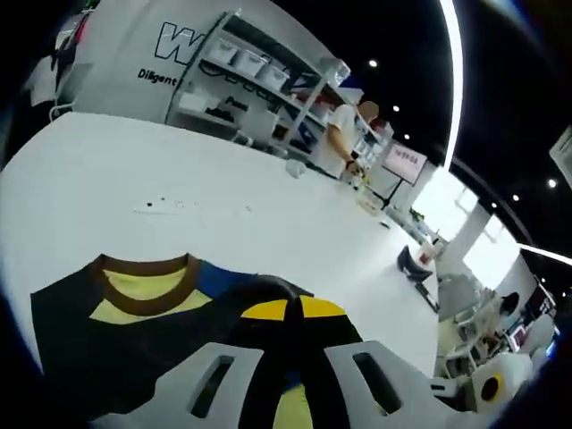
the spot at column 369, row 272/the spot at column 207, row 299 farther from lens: spot at column 369, row 272
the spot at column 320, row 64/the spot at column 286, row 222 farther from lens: spot at column 320, row 64
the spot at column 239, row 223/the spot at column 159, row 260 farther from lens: spot at column 239, row 223
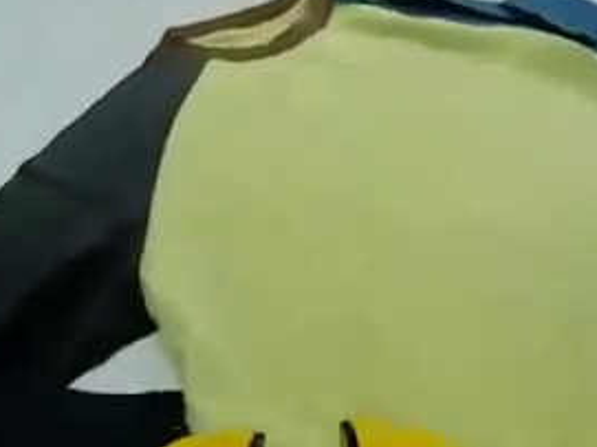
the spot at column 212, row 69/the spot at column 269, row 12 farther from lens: spot at column 269, row 12
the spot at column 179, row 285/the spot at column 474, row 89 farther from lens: spot at column 474, row 89
